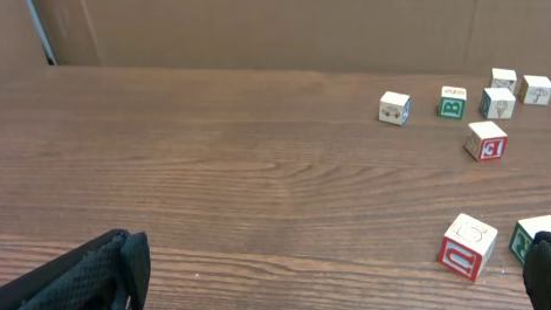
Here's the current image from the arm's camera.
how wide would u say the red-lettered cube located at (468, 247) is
Looks like 3.5 centimeters.
